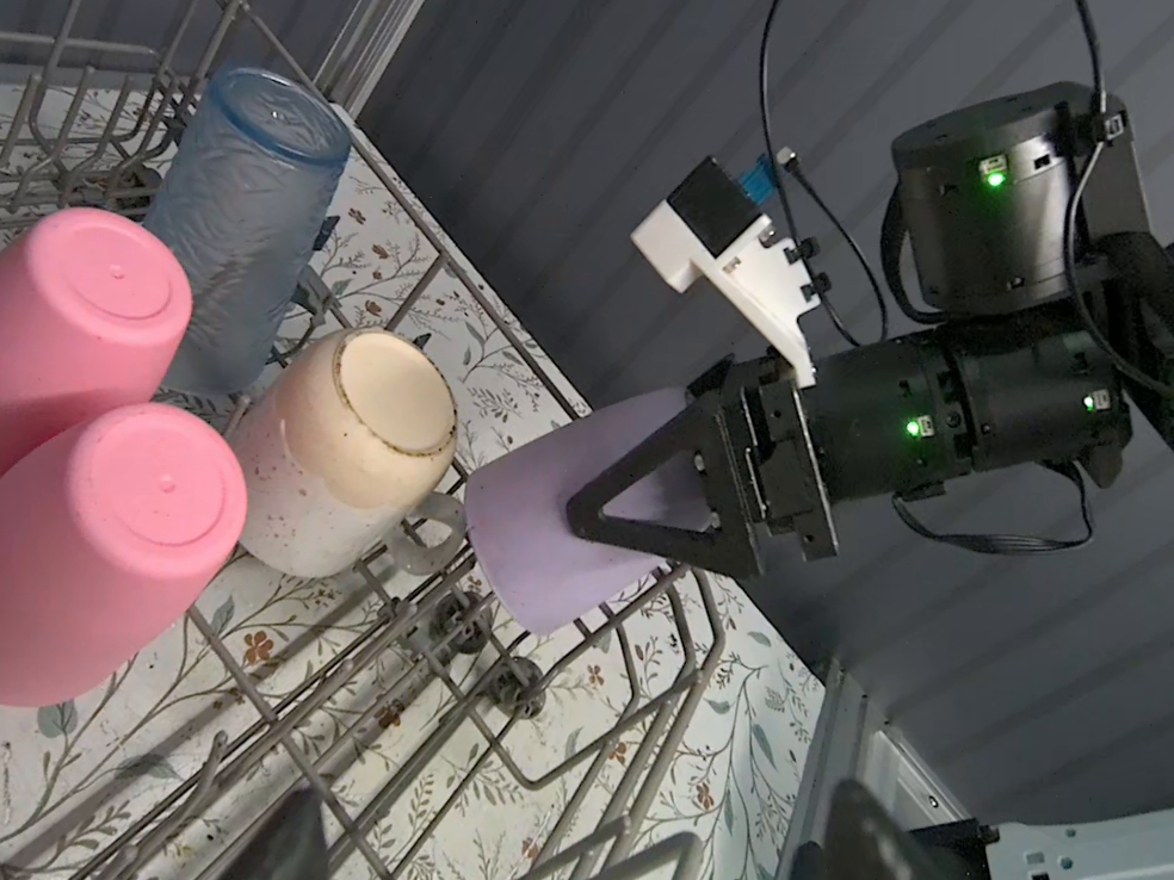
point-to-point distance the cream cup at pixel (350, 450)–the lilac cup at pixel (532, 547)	8.8 cm.
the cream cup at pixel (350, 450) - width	8.2 cm.
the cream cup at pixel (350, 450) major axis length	11.9 cm.
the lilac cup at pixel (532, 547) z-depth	33.7 cm.
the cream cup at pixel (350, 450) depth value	34.7 cm.
